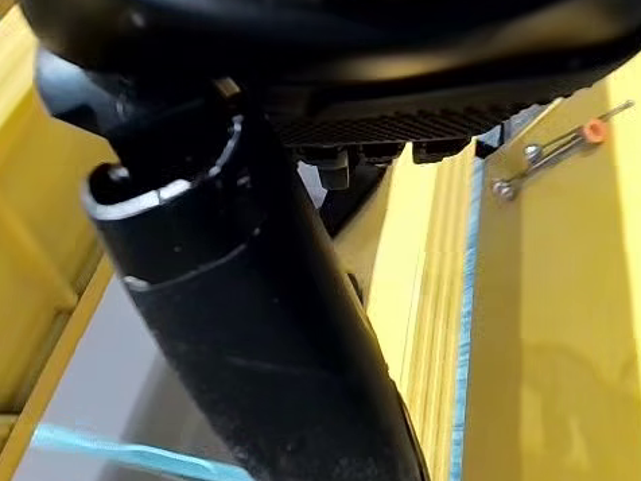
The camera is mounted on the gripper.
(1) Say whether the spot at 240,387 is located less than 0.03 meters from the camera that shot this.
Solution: Nope
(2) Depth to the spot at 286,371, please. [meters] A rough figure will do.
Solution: Roughly 0.06 meters
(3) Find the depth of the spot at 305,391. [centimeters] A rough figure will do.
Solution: Roughly 6 centimeters
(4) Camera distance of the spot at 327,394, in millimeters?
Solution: Roughly 62 millimeters
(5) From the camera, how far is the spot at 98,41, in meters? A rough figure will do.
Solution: Roughly 0.05 meters
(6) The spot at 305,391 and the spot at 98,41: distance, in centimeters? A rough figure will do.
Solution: Roughly 5 centimeters
